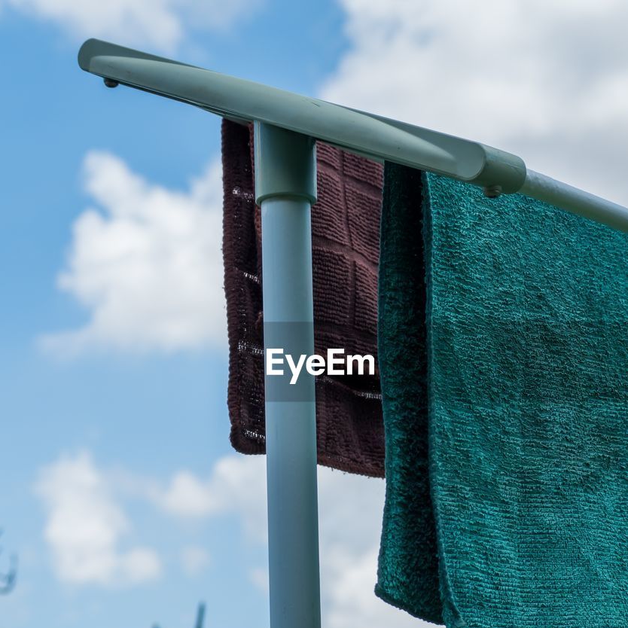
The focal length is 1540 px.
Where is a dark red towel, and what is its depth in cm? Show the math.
Position in the image: (330, 300)
Endpoints: (247, 126), (328, 464)
Size in pixels = √((328 − 247)² + (464 − 126)²) = 348 px
True size ≈ 17.2 cm
Depth = focal length × true size / size in pixels = 1540 × 17.2 / 348 = 76.1 cm
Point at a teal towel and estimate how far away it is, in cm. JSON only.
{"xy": [604, 447], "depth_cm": 73.3}
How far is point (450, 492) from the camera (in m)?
0.651
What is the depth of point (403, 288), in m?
0.688
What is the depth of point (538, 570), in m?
0.676
